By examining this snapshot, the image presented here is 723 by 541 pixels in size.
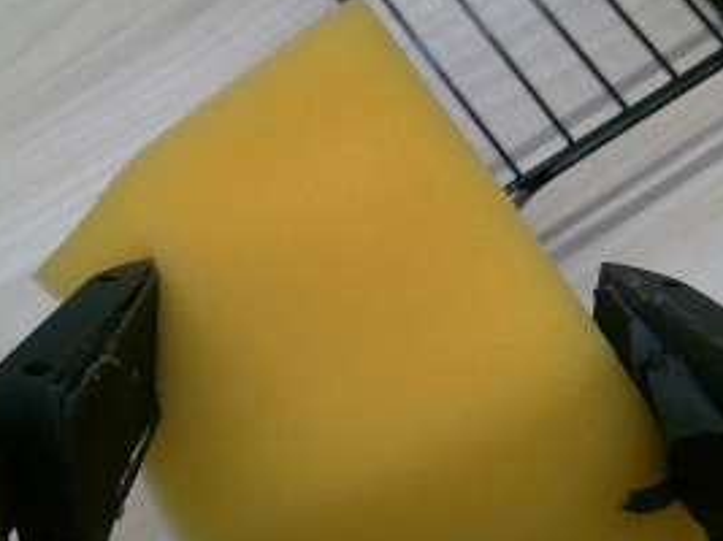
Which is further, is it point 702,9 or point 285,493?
point 702,9

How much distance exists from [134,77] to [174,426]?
159mm

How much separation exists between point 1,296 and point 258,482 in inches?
6.09

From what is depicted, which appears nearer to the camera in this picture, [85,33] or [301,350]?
[301,350]

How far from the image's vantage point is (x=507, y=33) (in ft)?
0.696

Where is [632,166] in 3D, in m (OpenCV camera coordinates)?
(0.091, -0.035, 0.203)

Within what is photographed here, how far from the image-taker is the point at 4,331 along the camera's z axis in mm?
195

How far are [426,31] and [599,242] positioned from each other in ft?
0.316

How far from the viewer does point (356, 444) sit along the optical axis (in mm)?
90

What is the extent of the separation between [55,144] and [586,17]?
19.7cm

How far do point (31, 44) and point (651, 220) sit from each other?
23.2 cm

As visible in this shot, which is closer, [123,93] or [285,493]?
[285,493]

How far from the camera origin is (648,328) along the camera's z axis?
8.7 centimetres

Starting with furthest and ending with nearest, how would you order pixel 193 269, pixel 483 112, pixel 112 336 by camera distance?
pixel 483 112 → pixel 193 269 → pixel 112 336

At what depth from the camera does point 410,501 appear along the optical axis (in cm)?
8.7

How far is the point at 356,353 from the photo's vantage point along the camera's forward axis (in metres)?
0.093

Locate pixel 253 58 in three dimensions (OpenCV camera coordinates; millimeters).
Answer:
(-40, -78, 212)

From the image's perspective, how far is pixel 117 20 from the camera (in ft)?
0.705

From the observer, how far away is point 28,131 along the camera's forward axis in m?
0.207

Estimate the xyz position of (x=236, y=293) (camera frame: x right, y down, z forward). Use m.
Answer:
(-0.021, 0.004, 0.098)

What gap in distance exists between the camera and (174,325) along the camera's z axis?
0.323ft

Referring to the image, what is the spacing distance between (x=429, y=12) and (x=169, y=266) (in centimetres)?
15.8

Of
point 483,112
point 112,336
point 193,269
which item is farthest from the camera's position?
point 483,112
